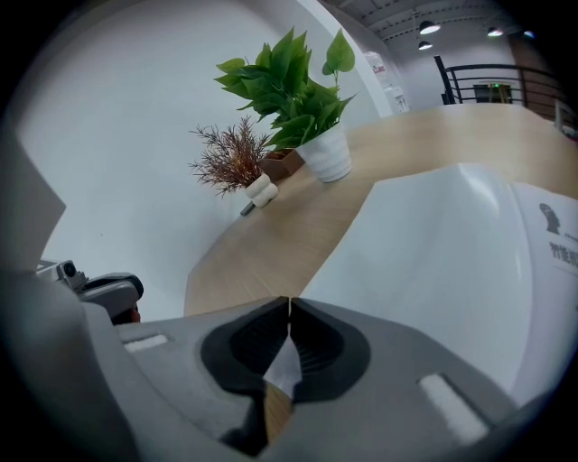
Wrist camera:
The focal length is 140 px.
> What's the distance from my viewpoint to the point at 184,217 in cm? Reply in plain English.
Estimated at 44.3 centimetres.
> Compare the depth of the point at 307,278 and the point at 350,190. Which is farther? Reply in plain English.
It would be the point at 350,190.
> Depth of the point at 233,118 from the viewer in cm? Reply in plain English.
47.2 centimetres from the camera.
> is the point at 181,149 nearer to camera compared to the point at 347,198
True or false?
False
